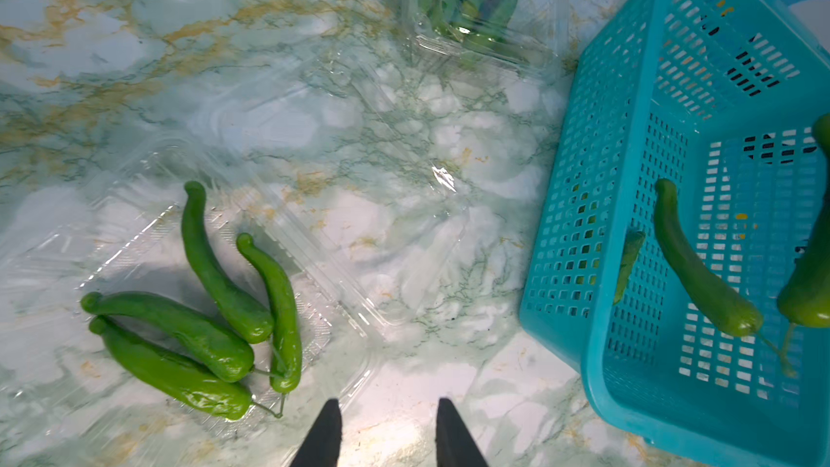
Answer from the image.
The side of the gripper that the container seen at <318, 311> is on is the left.
The image puts the container seen at <318, 311> at a depth of 24.0 centimetres.
